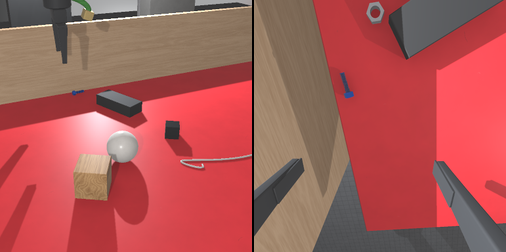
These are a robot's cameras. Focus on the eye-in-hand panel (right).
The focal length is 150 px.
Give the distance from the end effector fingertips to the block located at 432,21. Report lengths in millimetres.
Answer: roughly 170 mm
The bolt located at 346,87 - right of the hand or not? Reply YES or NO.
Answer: NO
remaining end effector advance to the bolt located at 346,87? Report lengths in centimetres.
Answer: roughly 12.5 cm
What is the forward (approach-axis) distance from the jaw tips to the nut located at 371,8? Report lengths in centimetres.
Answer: roughly 12.6 cm
